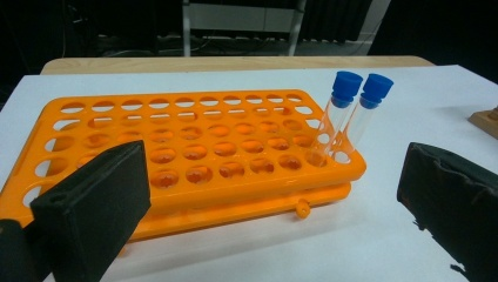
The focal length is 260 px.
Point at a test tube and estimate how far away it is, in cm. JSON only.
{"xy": [348, 79], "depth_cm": 15.4}
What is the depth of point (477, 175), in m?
0.062
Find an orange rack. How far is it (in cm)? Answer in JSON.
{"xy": [227, 139], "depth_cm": 20.3}
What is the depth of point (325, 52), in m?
2.252
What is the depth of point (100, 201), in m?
0.062
